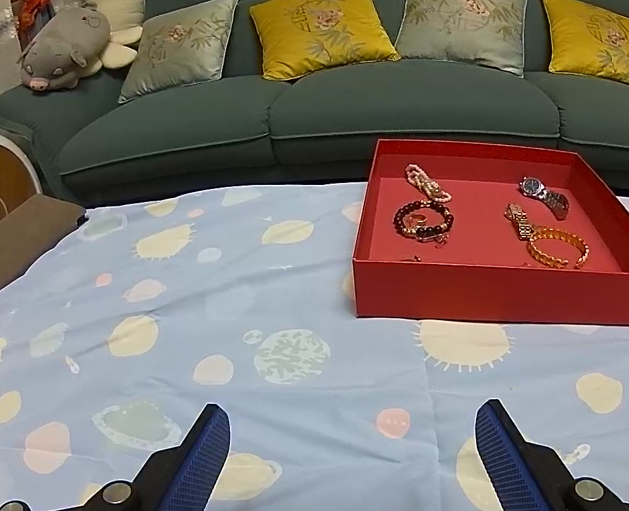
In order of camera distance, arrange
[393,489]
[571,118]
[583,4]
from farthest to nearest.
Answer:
[583,4] > [571,118] > [393,489]

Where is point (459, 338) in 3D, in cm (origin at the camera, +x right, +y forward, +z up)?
(9.8, 25.9, -5.5)

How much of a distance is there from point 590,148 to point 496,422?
0.999 meters

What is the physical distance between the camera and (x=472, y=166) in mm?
440

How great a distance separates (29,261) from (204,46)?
3.492 feet

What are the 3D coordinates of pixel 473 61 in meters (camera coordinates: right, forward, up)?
(0.478, 1.109, 0.631)

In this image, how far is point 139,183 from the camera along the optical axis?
1096mm

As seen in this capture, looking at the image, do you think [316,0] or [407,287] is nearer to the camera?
[407,287]

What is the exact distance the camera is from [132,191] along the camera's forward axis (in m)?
1.123

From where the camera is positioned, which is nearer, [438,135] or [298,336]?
[298,336]

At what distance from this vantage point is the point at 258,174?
1.047 meters

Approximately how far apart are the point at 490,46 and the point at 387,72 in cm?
37.6

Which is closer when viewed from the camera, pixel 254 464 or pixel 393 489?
pixel 393 489

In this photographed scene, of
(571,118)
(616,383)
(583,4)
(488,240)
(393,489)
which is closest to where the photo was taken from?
(393,489)

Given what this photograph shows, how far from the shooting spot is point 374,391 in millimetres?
235

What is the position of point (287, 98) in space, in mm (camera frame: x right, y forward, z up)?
(-74, 982, 402)

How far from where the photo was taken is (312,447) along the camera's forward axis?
0.684 feet

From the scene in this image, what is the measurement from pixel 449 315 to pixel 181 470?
22.8cm

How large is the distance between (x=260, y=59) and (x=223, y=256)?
1154mm

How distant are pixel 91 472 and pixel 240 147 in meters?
0.874

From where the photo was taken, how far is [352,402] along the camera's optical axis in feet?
0.756

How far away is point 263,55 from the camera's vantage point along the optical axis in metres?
1.239

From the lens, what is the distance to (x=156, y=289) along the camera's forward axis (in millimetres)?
353
